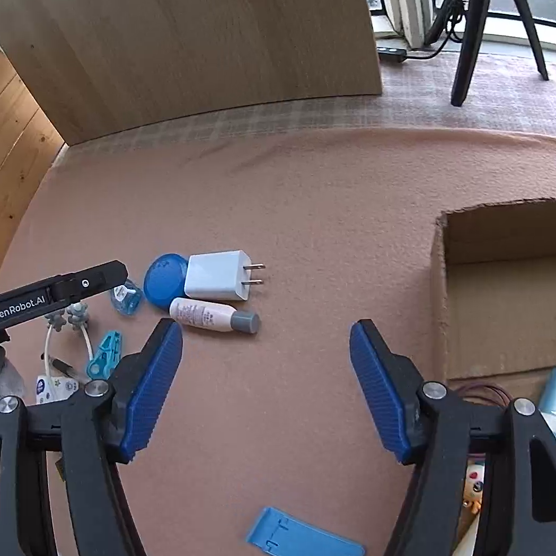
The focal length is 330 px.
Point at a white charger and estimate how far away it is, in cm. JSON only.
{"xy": [214, 274], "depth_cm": 24.3}
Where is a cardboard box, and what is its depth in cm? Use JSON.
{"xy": [538, 287], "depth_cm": 16.3}
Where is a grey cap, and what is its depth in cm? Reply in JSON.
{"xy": [246, 322], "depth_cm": 22.4}
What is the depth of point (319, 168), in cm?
28.0
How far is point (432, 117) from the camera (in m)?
0.264
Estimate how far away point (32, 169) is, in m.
0.493
